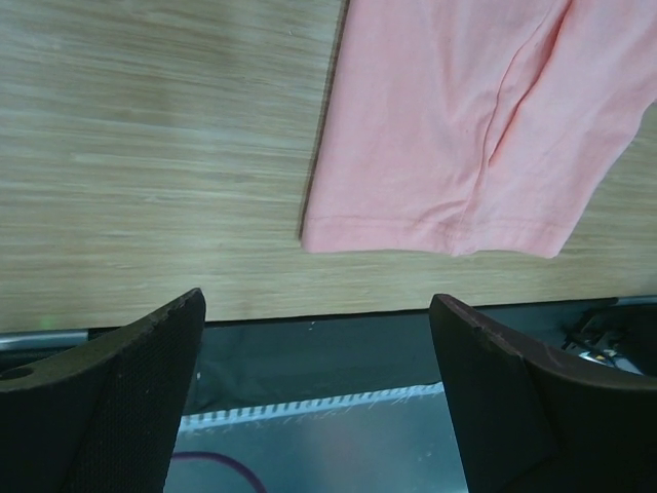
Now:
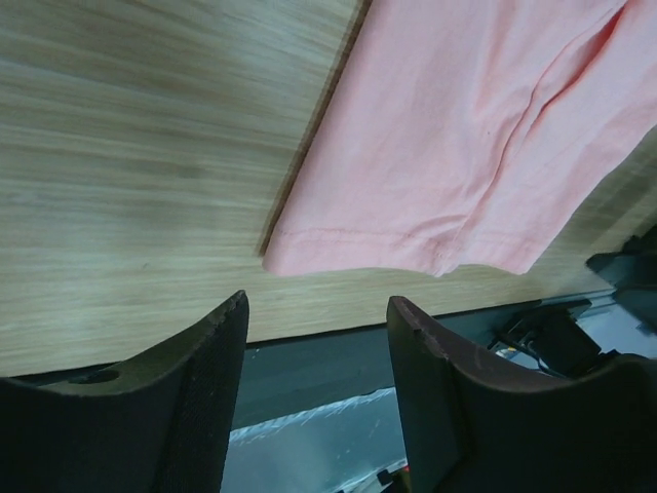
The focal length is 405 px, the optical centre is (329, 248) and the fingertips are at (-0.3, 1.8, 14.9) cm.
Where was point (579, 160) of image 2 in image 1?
[582, 146]
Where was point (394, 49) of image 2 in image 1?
[361, 82]
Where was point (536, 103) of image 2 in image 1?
[503, 102]
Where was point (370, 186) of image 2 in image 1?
[372, 180]
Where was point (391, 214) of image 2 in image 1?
[398, 202]
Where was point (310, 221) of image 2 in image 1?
[329, 209]
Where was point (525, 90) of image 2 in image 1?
[489, 94]
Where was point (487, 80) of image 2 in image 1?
[449, 91]
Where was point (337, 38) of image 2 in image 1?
[321, 82]
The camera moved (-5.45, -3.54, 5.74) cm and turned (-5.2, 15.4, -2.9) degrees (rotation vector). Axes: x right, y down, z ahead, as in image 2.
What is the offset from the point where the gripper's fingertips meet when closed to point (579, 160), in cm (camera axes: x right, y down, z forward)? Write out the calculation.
Same point in image 1: (582, 146)
Lens distortion: small
Corrected for the turn = (582, 146) rotated by (5.2, -15.4, 2.9) degrees = (459, 130)
Parallax in x = 459 - 579 = -120 px
Pixels from centre = 459 - 329 = 130 px
Depth = (focal length × move right - pixels from centre × move ahead) / parallax = (405 × (-5.45) - 130 × 5.74) / (-120) = (-2207.25 - 746.2) / (-120) = -2953.45 / (-120) = 24.6 cm
Right of the camera ≈ 15.4 cm
Down from the camera ≈ -5.4 cm
Offset = (right, down, depth) - fingertips = (15.4, -5.4, 24.6) - (-0.3, 1.8, 14.9) = (15.7, -7.2, 9.7) cm
Between the fingers? no
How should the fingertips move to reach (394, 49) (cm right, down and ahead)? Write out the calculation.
Same point in image 1: (361, 82)
Lens distortion: small
Corrected for the turn = (361, 82) rotated by (5.2, -15.4, 2.9) degrees = (260, 34)
Parallax in x = 260 - 394 = -134 px
Pixels from centre = 260 - 329 = -69 px
Depth = (focal length × move right - pixels from centre × move ahead) / parallax = (405 × (-5.45) - (-69) × 5.74) / (-134) = (-2207.25 - (-396.06)) / (-134) = -1811.19 / (-134) = 13.5 cm
Right of the camera = (x - centre x) × depth / focal length = (394 - 329) × 13.5 / 405 = 2.2 cm
Down from the camera = (y - centre y) × depth / focal length = (49 - 248) × 13.5 / 405 = -6.6 cm
Offset = (right, down, depth) - fingertips = (2.2, -6.6, 13.5) - (-0.3, 1.8, 14.9) = (2.5, -8.4, -1.4) cm
Between the fingers? no
